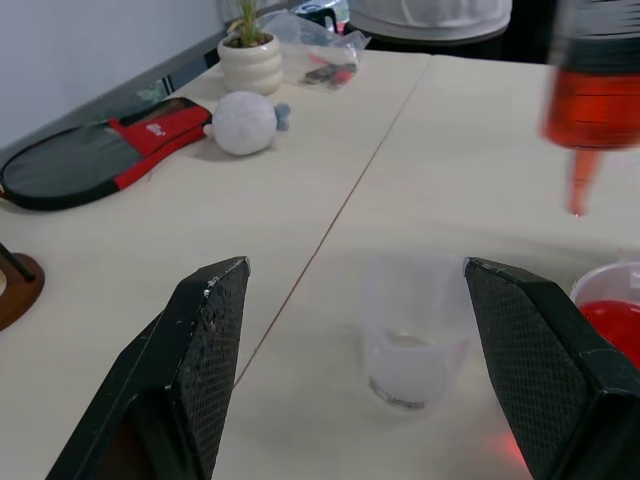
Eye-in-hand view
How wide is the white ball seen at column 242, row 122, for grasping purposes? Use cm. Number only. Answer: 7.8
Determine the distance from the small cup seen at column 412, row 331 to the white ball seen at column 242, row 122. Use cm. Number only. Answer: 31.1
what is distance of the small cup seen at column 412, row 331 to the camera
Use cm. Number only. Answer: 29.8
